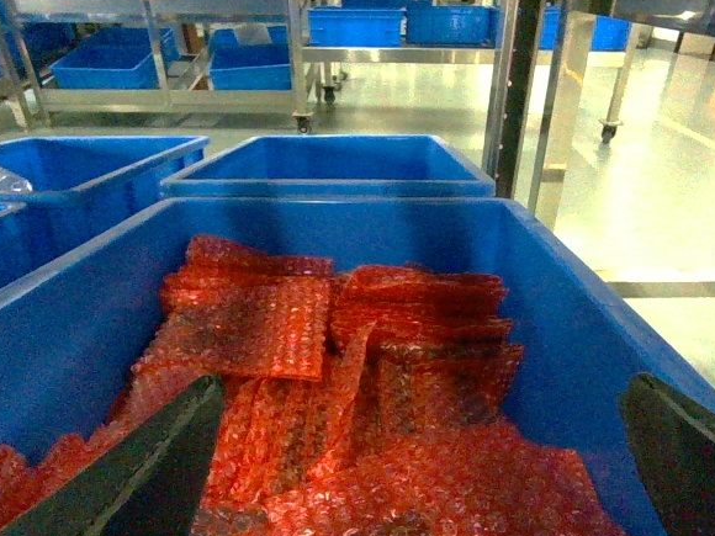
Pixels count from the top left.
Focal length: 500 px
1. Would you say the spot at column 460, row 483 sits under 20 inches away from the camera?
yes
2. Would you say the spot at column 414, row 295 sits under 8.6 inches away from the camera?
no
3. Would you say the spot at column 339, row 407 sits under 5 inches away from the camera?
no
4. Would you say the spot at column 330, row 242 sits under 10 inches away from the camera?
no
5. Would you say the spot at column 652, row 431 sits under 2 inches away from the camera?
no
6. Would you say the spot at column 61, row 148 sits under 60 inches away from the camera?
yes
